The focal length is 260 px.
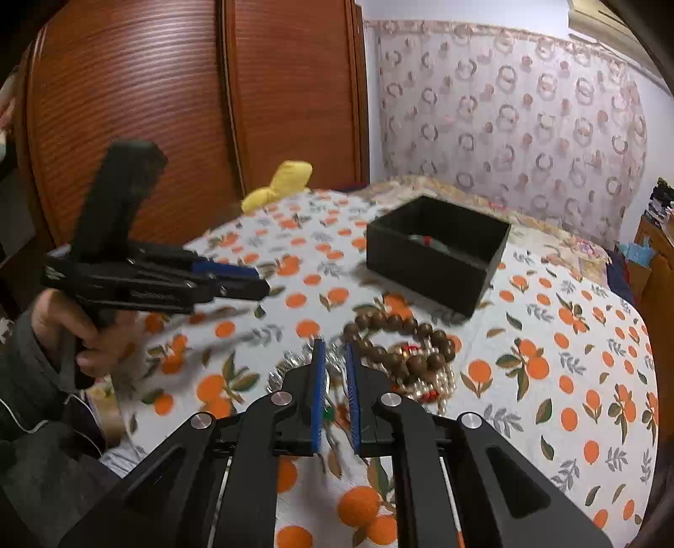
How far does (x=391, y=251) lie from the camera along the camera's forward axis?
25.0 centimetres

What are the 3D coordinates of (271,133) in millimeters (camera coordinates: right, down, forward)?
(-245, -577, 851)

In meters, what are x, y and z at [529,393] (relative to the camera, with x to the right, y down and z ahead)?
(0.154, 0.086, 0.150)

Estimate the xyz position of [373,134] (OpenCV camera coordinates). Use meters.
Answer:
(0.335, -1.343, 2.031)

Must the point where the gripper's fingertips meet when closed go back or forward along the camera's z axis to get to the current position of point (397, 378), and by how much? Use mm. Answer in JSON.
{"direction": "forward", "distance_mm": 35}

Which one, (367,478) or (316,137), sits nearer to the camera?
(367,478)

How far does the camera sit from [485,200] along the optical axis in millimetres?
1205

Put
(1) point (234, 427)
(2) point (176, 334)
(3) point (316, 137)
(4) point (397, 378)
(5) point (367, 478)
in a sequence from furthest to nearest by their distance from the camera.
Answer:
(3) point (316, 137)
(2) point (176, 334)
(4) point (397, 378)
(5) point (367, 478)
(1) point (234, 427)

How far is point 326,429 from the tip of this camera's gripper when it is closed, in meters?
0.07

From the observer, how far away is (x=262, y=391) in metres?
0.18

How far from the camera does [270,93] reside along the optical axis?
75.8cm

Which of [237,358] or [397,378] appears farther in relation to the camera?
[237,358]

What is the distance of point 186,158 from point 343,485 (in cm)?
91.5

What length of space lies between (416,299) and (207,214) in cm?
83.3

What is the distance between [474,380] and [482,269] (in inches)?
3.48

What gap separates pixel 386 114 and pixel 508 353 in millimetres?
2344

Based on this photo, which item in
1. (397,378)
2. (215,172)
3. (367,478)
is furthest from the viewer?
(215,172)

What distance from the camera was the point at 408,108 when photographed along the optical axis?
1753 mm

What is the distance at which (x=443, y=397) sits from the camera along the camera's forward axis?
159 millimetres

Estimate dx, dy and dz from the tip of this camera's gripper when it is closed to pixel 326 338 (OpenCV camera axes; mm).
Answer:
(-9, 9, 88)

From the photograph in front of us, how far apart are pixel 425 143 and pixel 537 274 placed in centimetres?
202.8

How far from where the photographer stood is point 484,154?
1579 millimetres

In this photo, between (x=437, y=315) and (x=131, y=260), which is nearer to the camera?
(x=131, y=260)

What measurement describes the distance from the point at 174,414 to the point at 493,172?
2210 millimetres

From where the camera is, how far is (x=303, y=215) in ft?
1.40

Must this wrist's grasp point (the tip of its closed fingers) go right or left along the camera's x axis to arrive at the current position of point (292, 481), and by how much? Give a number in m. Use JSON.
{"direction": "left", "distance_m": 0.028}

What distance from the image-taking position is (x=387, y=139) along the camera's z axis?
204.3 centimetres
